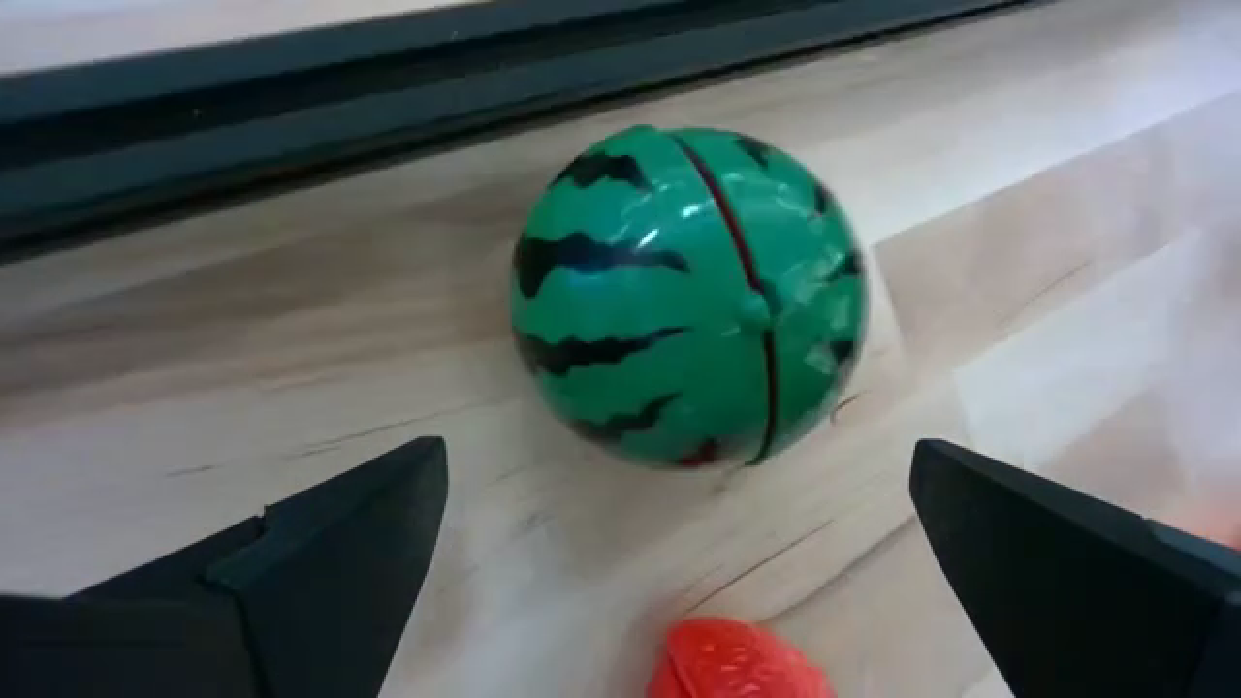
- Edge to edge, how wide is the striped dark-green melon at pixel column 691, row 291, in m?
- 0.059 metres
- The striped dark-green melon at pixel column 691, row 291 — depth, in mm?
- 91 millimetres
